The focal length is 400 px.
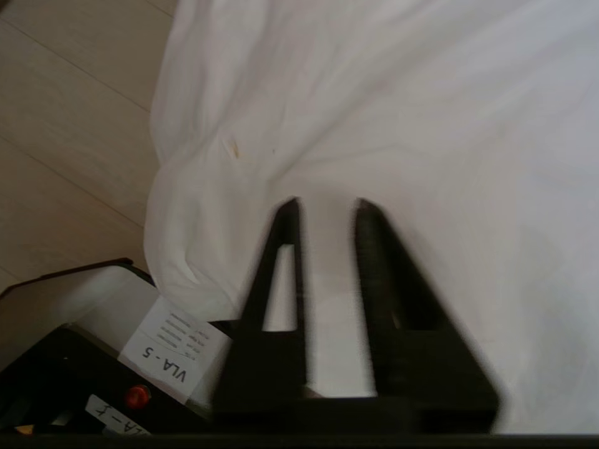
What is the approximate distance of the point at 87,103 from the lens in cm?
80.8

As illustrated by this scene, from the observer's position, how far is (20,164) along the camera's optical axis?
787mm

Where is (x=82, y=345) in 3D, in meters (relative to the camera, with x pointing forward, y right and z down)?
(0.506, -0.276, 0.153)

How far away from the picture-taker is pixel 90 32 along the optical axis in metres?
0.83

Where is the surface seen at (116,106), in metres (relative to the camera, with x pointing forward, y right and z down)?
(0.809, -0.369, -0.238)

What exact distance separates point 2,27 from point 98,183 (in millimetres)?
389

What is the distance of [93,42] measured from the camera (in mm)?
829

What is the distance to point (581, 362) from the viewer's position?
0.15 m

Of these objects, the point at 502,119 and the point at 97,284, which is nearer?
the point at 502,119

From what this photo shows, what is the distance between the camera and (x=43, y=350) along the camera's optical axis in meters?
0.50

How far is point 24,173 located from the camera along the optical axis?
0.79m

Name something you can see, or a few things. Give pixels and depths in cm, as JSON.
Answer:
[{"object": "white cloth", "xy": [458, 124], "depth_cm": 15.1}]

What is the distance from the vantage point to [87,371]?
0.50 m

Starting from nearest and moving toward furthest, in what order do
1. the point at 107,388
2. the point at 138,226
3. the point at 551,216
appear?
the point at 551,216 < the point at 107,388 < the point at 138,226

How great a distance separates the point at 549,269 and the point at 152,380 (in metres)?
0.48

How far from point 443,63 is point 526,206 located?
0.06 meters

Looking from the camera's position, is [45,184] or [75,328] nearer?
[75,328]

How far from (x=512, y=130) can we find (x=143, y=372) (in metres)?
0.50
